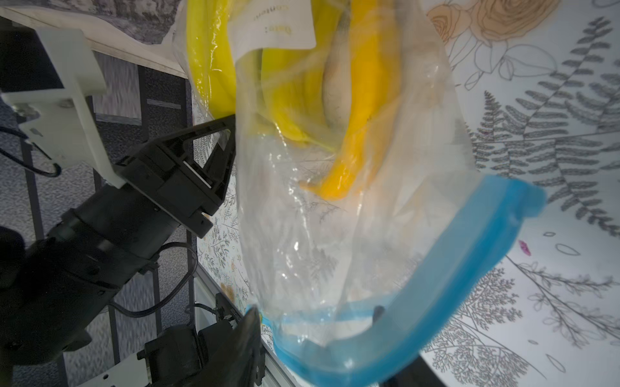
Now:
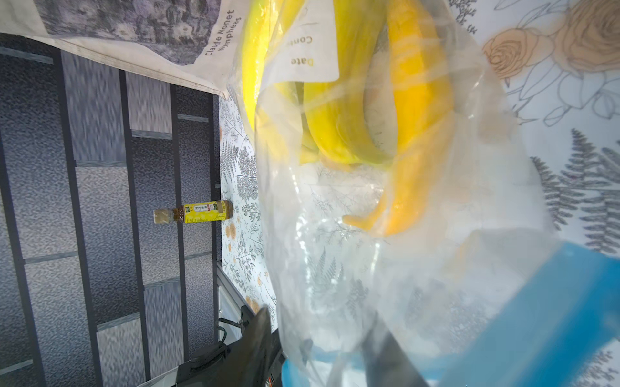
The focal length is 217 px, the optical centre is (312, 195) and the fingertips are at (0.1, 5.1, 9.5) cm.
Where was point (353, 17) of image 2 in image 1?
out of view
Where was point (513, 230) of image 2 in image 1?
[451, 172]
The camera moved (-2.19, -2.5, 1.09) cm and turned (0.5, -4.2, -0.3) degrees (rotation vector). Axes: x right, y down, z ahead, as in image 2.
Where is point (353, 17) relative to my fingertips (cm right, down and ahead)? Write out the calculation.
In image 1: out of view, so can't triangulate
Depth by eye ~ 14.6 cm
Right of the camera ~ 2.7 cm
Down from the camera ~ -11.1 cm
Offset = (right, down, depth) - fingertips = (2.7, -11.1, 14.6) - (0.1, 5.1, 9.5) = (2.6, -16.2, 5.1) cm
Would closing now pinch that exact spot? no
